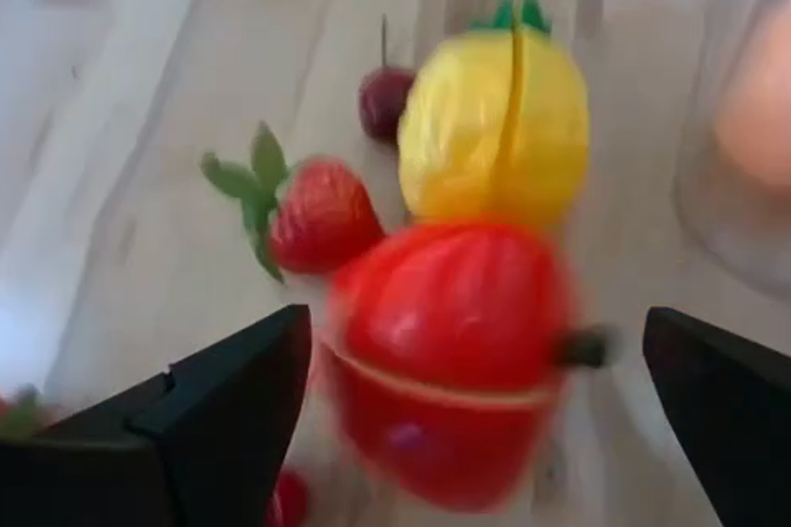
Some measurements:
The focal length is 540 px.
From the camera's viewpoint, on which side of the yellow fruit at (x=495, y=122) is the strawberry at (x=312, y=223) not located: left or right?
right

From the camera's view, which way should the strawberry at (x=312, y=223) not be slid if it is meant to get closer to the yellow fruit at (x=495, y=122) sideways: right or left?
left

